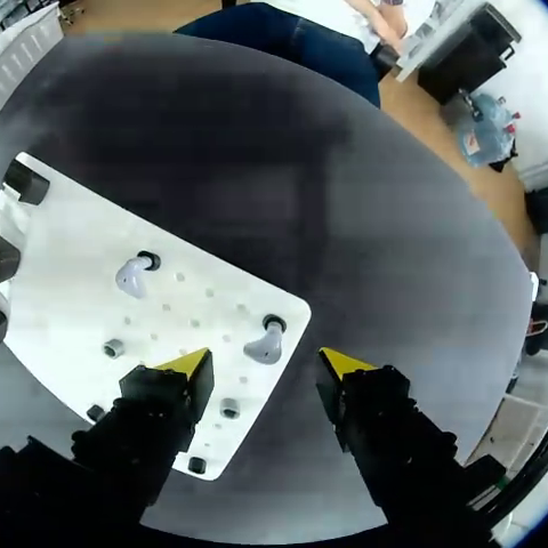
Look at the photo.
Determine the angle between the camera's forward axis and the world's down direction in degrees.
Approx. 10°
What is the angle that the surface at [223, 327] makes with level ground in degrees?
Approx. 0°
